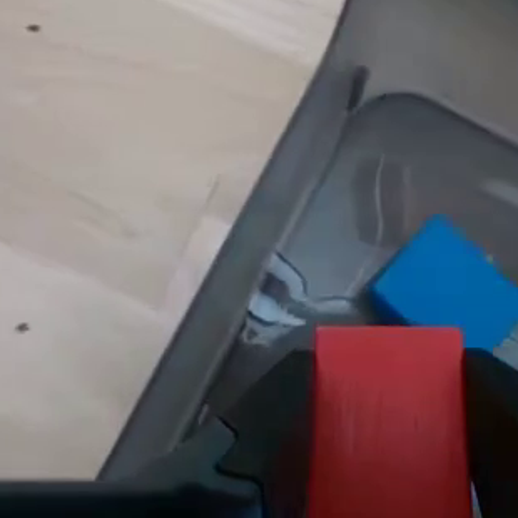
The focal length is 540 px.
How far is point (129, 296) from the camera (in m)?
0.166
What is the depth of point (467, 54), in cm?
18.9
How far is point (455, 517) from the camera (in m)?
0.090
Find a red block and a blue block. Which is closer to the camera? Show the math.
Red block: pixel (388, 423), depth ~ 9.4 cm
Blue block: pixel (450, 288), depth ~ 15.4 cm
Depths: 9.4 < 15.4
Closer: red block
